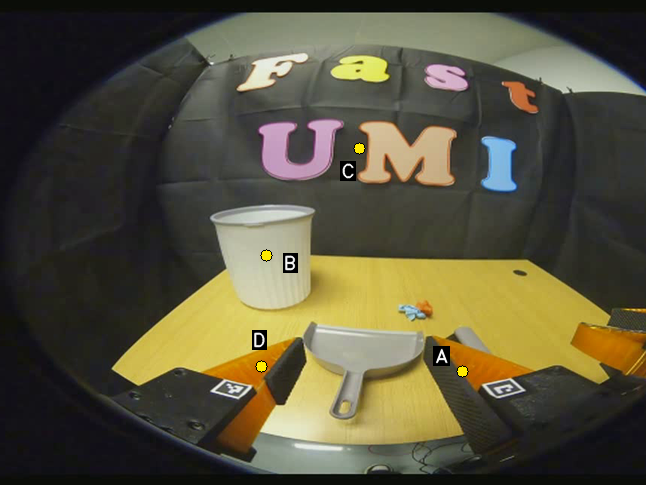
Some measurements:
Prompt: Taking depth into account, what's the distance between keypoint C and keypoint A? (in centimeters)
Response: 64.9

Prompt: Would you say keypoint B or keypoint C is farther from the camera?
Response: keypoint C

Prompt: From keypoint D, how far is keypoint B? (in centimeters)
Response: 29.2

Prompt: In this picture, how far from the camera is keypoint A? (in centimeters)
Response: 7.7

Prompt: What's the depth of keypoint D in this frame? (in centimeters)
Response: 9.8

